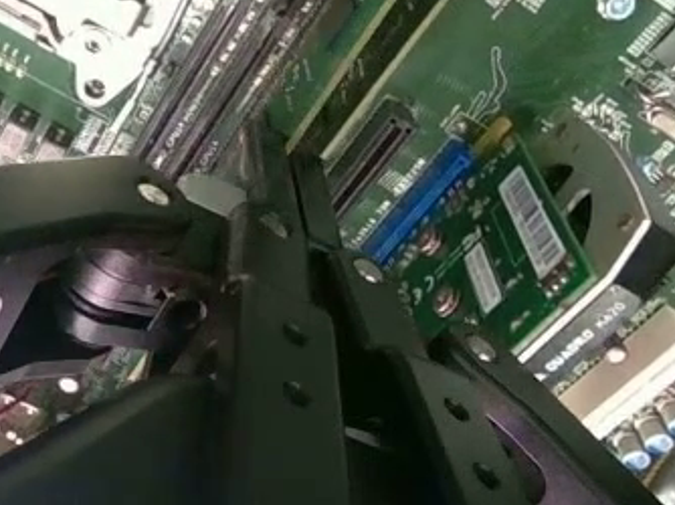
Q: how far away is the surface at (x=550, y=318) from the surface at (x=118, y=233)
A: ~8.1 cm.
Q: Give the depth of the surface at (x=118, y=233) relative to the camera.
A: ~10.8 cm.
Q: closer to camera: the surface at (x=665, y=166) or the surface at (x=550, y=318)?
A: The surface at (x=550, y=318).
